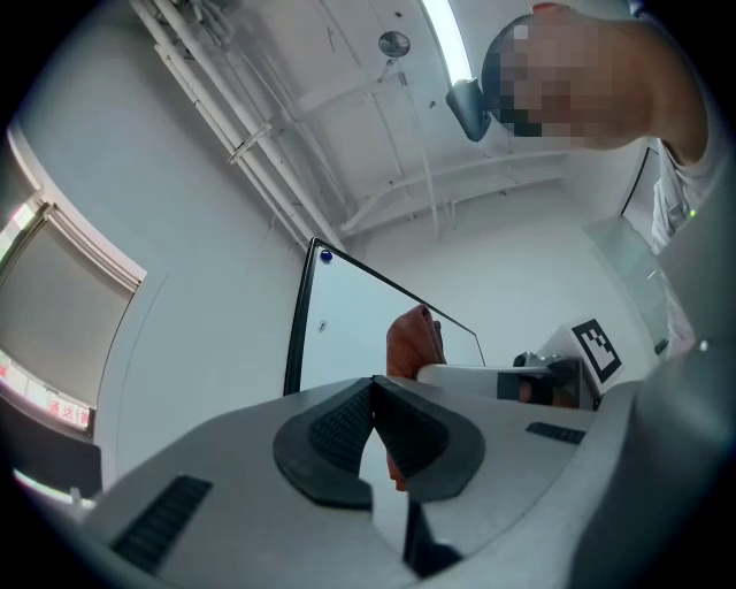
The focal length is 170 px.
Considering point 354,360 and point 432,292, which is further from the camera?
point 432,292

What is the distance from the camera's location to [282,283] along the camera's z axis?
1.494m

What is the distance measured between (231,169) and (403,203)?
6.243 ft

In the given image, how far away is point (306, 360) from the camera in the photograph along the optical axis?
0.256 meters

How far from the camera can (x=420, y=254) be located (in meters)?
2.008

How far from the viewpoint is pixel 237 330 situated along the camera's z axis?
983 millimetres

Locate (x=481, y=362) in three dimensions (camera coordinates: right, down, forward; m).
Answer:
(0.729, 0.461, 0.978)

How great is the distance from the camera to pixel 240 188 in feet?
3.880

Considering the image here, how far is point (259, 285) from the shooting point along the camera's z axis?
125.1 centimetres

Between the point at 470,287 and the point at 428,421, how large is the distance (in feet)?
5.865

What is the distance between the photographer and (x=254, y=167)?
1026mm

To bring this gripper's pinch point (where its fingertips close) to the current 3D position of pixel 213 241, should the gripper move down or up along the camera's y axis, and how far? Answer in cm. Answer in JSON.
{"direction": "up", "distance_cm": 40.4}

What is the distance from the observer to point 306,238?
1685mm

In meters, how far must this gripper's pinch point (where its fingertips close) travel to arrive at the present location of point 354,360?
0.232

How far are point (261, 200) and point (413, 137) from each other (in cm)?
181.6

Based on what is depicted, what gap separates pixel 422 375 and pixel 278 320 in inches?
58.20

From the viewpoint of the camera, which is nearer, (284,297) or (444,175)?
(284,297)

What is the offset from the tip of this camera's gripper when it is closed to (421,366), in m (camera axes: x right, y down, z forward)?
(0.035, 0.008, 0.026)

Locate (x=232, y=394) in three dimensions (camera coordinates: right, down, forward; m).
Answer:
(-0.833, 0.618, 0.804)

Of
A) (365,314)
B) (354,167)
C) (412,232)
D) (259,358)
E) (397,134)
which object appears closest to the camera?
(365,314)

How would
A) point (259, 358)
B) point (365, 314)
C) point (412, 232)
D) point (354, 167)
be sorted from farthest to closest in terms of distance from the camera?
1. point (412, 232)
2. point (354, 167)
3. point (259, 358)
4. point (365, 314)

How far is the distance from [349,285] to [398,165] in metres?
2.084

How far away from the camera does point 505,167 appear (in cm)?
167.8

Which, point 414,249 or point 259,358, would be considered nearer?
point 259,358

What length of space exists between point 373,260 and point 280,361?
1.597 meters

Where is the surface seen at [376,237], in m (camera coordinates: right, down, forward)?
(0.099, -0.810, 2.477)

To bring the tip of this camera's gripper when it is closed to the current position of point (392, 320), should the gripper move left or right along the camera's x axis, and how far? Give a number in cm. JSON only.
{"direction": "right", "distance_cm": 5.6}
